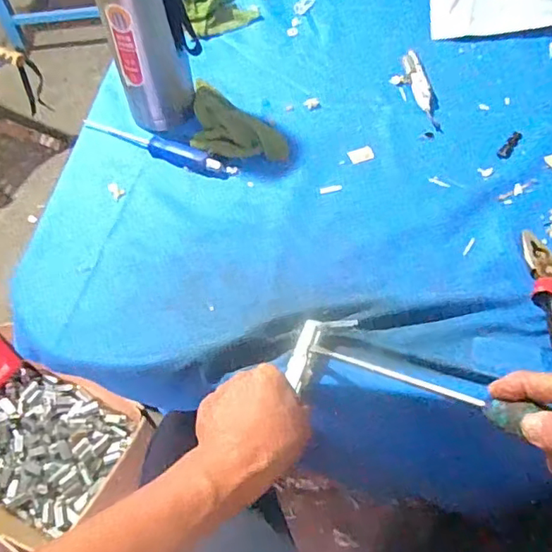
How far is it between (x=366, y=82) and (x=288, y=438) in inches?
18.02

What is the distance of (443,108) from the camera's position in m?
0.63

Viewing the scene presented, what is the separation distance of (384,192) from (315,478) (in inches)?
25.43

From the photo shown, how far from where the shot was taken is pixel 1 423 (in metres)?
1.06

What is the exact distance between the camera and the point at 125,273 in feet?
1.72

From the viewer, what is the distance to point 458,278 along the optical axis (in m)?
0.51

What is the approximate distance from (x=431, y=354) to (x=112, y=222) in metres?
0.33

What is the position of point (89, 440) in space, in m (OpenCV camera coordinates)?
(-0.355, 0.314, 1.036)

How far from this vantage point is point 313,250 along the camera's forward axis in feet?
1.75

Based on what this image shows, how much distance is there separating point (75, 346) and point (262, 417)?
19.5 cm

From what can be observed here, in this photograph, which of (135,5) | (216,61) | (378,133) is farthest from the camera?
(216,61)

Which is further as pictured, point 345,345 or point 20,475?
point 20,475

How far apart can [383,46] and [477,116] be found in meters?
0.17

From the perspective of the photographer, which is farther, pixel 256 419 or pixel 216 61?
pixel 216 61

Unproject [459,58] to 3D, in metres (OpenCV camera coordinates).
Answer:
(0.224, -0.267, 0.678)

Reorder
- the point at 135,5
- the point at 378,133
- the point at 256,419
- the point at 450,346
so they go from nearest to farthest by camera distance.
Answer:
the point at 256,419 → the point at 450,346 → the point at 135,5 → the point at 378,133

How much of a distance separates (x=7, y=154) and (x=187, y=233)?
118.7 centimetres

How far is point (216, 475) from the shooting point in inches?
13.06

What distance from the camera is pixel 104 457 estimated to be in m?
1.03

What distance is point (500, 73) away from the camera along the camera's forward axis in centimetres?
66.1

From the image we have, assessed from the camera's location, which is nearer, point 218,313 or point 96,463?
point 218,313

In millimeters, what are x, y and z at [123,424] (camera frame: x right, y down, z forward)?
(-299, 289, 1064)

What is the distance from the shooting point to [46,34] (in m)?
1.88
